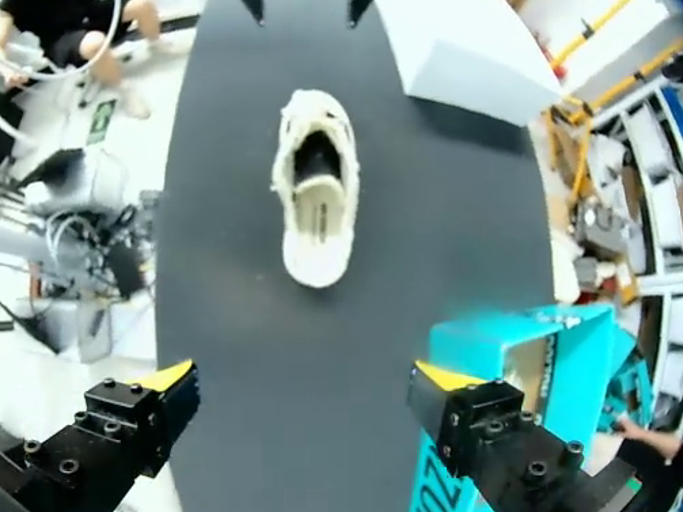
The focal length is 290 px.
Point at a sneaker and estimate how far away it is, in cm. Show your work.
Pixel: (314, 192)
Edges: (270, 189), (359, 189)
Size in the image = 359 - 270 = 89 px
True size: about 9.3 cm
Distance from the camera = focal length * true size / size in the image = 290 * 9.3 / 89 = 30.3 cm
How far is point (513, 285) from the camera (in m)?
0.39
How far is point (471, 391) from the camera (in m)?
0.07
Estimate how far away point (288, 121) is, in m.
0.33
